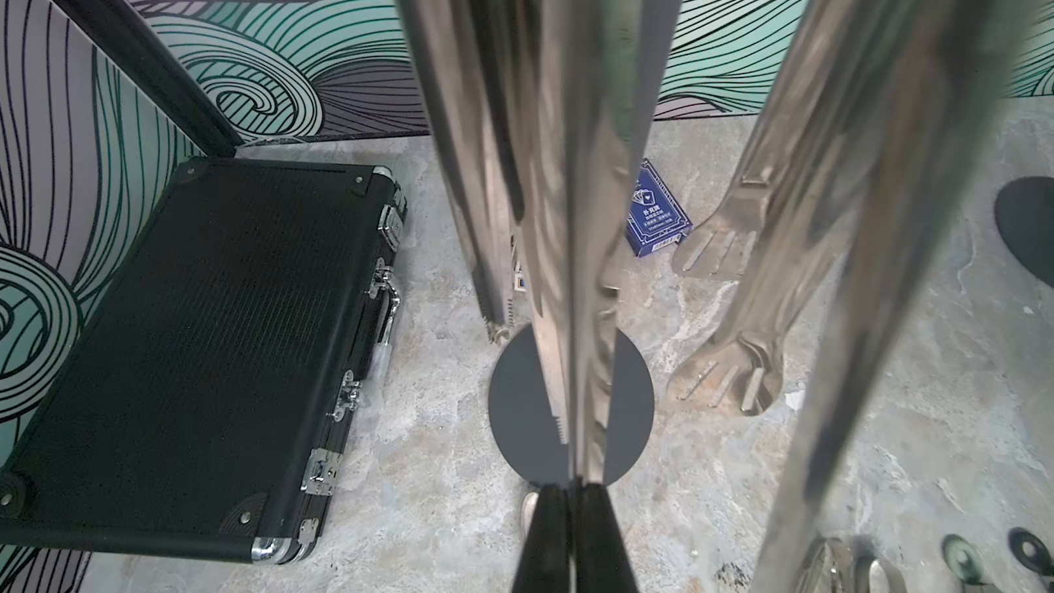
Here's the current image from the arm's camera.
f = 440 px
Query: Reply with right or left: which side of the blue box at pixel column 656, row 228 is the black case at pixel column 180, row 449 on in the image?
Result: Left.
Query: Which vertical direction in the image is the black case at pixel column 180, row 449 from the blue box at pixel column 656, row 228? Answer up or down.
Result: Down.
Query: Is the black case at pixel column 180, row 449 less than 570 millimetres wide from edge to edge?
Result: Yes.
